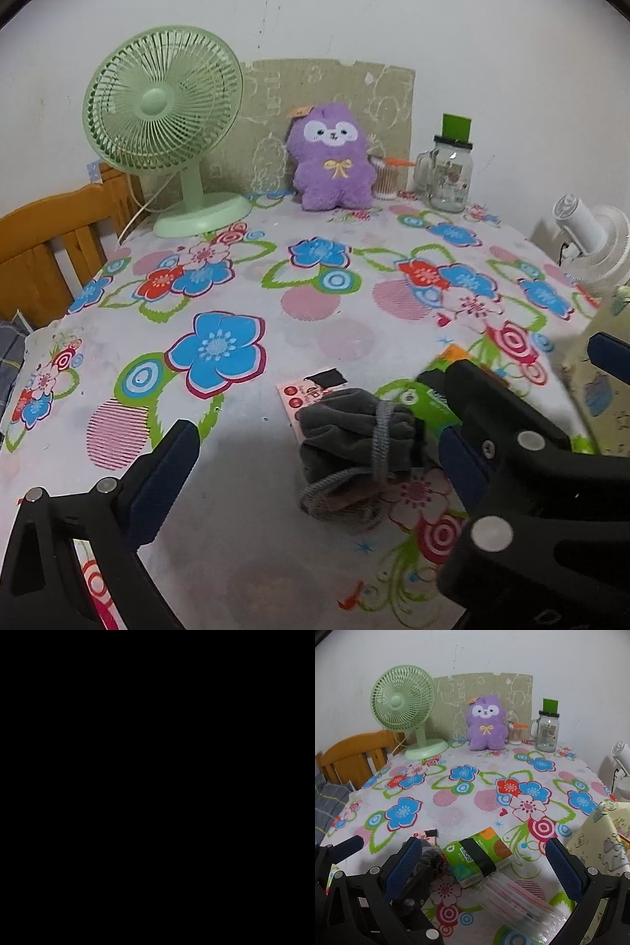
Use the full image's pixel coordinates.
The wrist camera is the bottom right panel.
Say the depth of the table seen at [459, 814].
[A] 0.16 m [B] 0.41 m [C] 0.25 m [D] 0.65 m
[C] 0.25 m
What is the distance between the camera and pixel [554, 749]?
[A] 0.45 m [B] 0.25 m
[A] 0.45 m
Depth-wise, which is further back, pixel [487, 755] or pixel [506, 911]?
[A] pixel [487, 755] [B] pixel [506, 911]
[A] pixel [487, 755]
